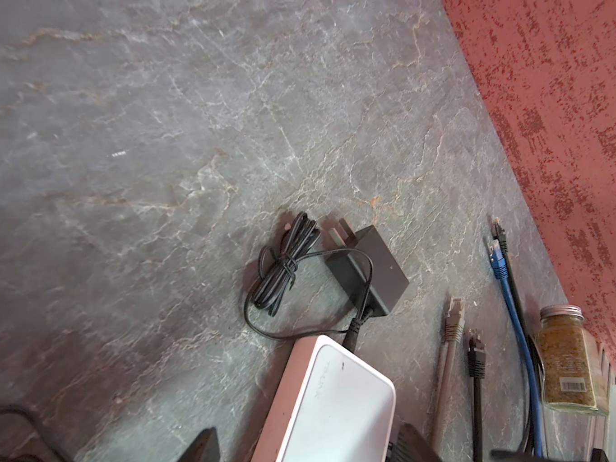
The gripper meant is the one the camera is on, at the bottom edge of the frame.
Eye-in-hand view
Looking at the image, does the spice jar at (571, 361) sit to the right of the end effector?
Yes

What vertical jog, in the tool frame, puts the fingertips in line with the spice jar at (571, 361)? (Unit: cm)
15.5 centimetres down

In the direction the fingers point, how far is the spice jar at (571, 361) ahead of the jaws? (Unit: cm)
20.1 centimetres

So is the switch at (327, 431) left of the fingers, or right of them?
Right

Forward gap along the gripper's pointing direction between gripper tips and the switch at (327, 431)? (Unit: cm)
4.3 centimetres

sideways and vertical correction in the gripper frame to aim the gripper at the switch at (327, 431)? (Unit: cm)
1.2 centimetres right, then 5.1 centimetres down

